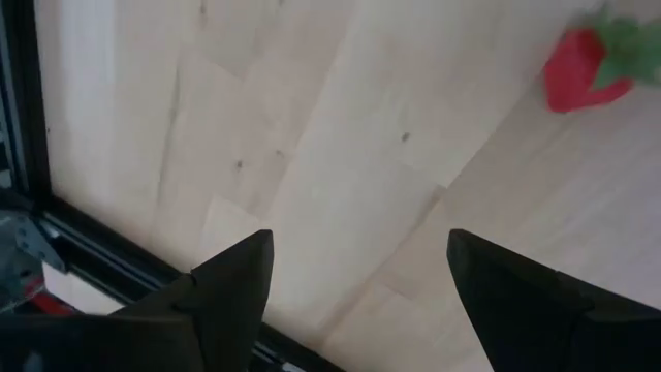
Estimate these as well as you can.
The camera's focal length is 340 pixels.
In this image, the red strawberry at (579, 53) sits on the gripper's right.
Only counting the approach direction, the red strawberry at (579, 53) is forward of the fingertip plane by 1.7 in.
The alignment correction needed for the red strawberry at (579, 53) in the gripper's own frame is 3.4 in to the right and 2.4 in up.
